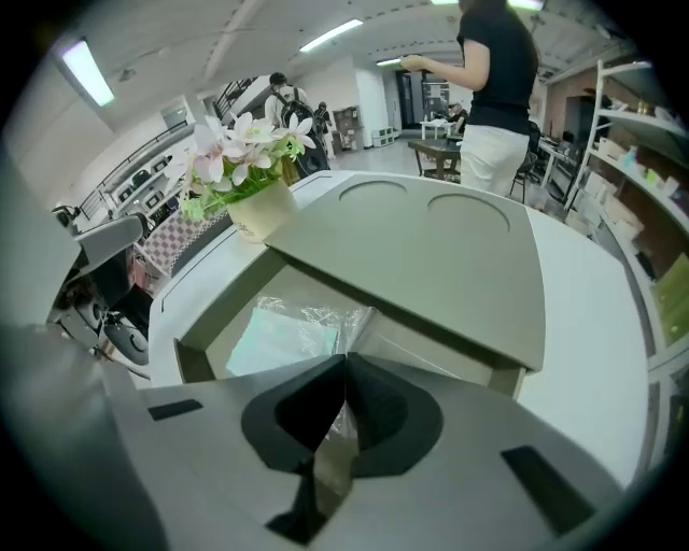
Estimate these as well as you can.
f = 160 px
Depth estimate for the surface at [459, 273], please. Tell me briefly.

Approximately 9.0 cm.

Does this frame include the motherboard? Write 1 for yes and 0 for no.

0

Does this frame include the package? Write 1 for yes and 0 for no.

1

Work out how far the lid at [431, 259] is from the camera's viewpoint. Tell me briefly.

Around 10.1 cm.

